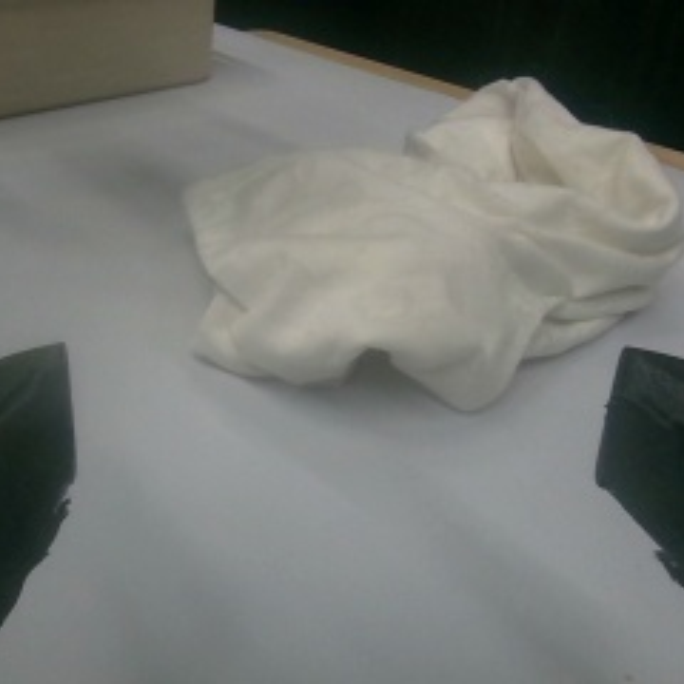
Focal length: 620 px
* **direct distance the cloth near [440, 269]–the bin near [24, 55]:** 33.5 cm.
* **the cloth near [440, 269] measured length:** 19.3 cm.
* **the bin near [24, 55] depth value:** 39.7 cm.
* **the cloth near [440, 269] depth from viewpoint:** 19.5 cm.
